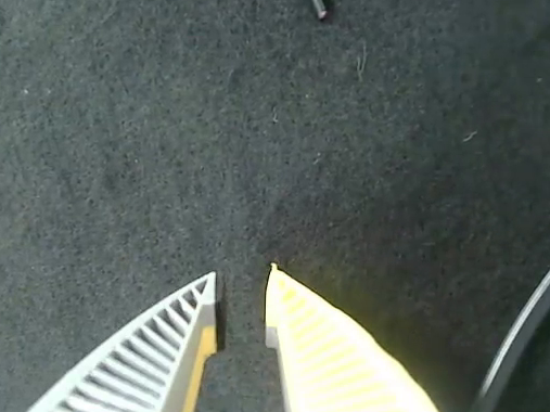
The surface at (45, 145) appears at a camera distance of 159 millimeters.
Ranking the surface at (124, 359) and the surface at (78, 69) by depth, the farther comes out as the surface at (78, 69).
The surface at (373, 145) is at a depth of 133 millimeters.
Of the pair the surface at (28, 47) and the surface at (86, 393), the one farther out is the surface at (28, 47).
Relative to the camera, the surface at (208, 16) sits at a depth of 147 millimeters.
